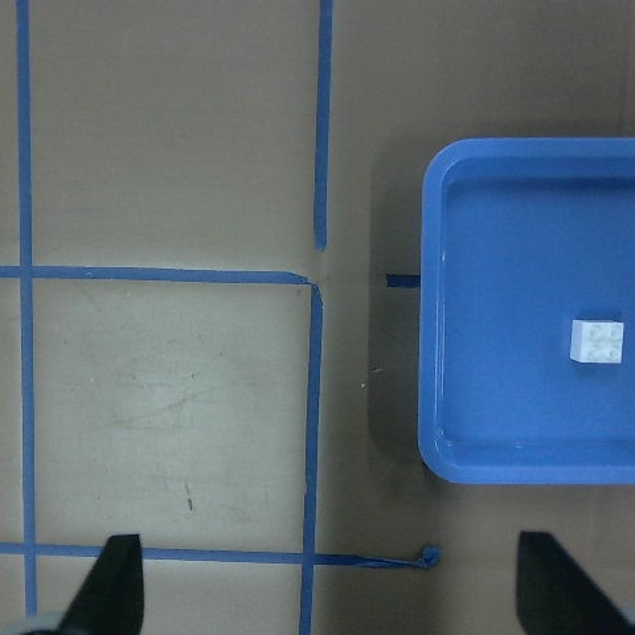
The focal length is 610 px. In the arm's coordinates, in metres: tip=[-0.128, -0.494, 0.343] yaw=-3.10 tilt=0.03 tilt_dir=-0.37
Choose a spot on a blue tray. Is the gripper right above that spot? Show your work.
Blue tray: at (550, 232)
Spot straight below the gripper: (310, 349)
Offset right in the image ≈ 0.193 m
Offset up in the image ≈ 0.093 m
Image right, in the arm's axes = (cos(yaw), sin(yaw)) = (cos(-3.10), sin(-3.10)) = (-0.999, -0.042)
Image up, in the arm's axes = (-sin(yaw), cos(yaw)) = (0.042, -0.999)
Move = offset right * image right + offset up * image up = 0.193 * (-0.999, -0.042) + 0.093 * (0.042, -0.999) = (-0.189, -0.101) m
Target = tip + move = (-0.128, -0.494) + (-0.189, -0.101) = (-0.317, -0.595) m
Length of the move = sqrt((-0.189)^2 + (-0.101)^2) = 0.214 m
Lined up (within 0.02 m)? 0.214 >= 0.02, so no
